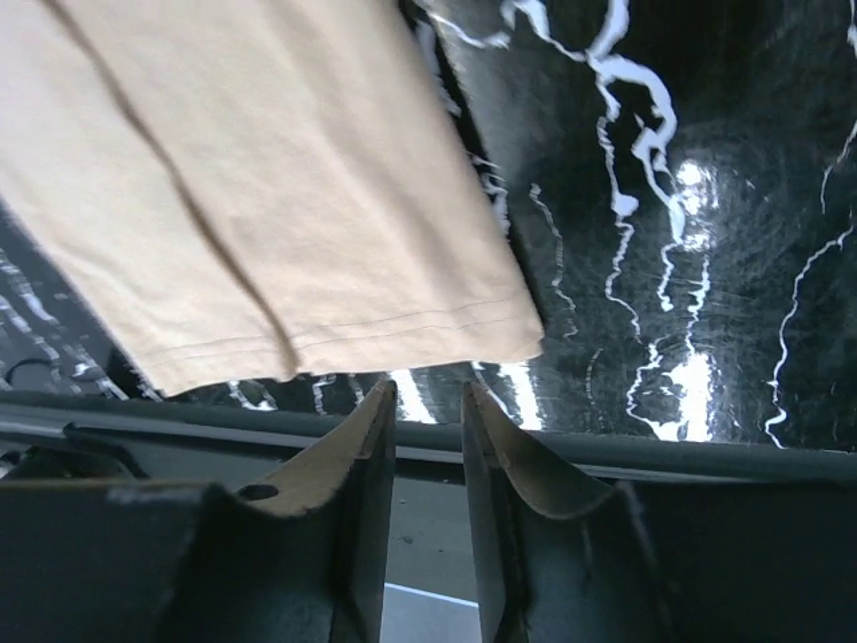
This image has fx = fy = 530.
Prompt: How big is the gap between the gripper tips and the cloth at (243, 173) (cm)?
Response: 11.3 cm.

